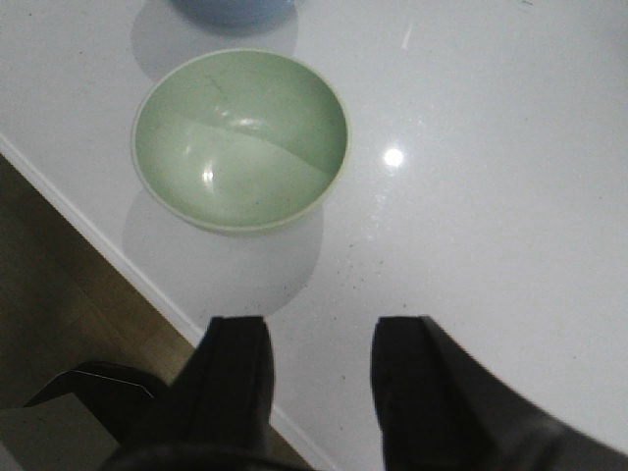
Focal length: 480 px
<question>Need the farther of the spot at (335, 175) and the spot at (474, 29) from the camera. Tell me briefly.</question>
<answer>the spot at (474, 29)</answer>
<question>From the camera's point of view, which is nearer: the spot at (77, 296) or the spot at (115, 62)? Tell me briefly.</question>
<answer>The spot at (115, 62) is nearer.</answer>
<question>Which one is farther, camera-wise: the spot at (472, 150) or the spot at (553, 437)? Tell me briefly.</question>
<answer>The spot at (472, 150) is further away.</answer>
